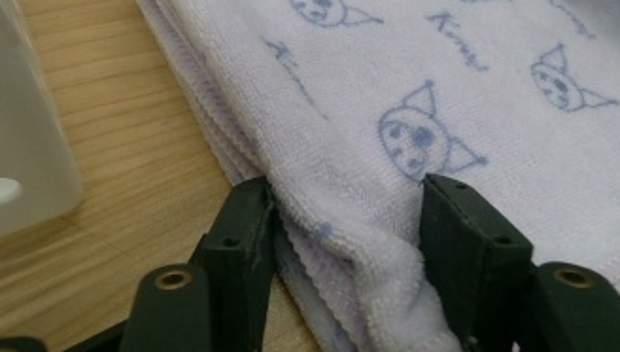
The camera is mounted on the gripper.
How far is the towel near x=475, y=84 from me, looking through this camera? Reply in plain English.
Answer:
Along the camera's viewing axis, the towel near x=475, y=84 is 4 inches out.
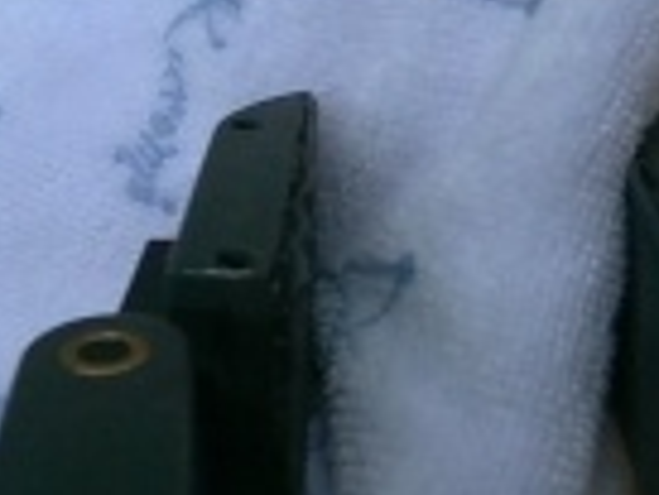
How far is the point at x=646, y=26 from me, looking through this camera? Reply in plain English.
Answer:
Along the camera's viewing axis, the point at x=646, y=26 is 4 inches out.
